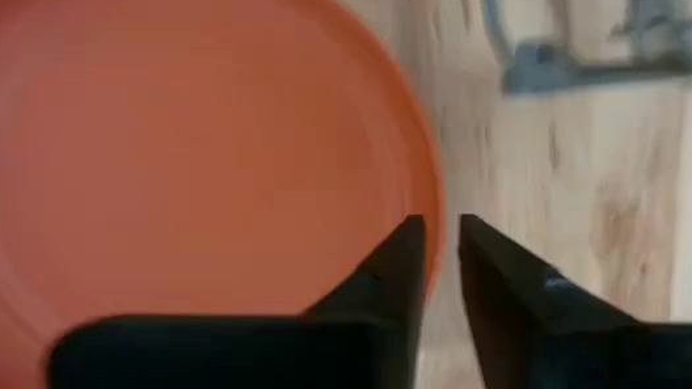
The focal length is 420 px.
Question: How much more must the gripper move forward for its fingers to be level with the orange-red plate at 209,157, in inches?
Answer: About 2.7 inches

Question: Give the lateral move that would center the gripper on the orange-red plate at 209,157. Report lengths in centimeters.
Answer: Left 9.1 centimeters

